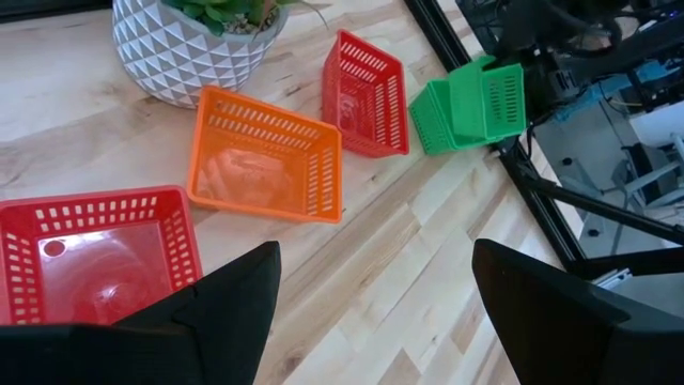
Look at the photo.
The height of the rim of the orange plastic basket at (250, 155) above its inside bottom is 6cm.
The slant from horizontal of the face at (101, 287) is 1 degree.
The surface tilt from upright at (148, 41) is 0 degrees.
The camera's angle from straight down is 39 degrees.
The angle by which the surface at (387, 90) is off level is 81 degrees.
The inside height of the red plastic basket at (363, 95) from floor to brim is 6cm.
